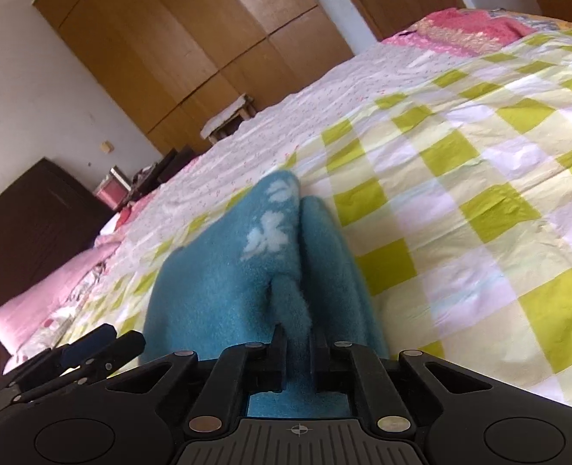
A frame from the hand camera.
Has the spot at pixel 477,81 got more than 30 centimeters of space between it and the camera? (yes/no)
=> Yes
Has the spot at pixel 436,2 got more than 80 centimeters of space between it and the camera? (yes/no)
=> Yes
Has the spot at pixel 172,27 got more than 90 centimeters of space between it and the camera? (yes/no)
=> Yes
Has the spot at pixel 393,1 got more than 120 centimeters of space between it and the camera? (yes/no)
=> Yes
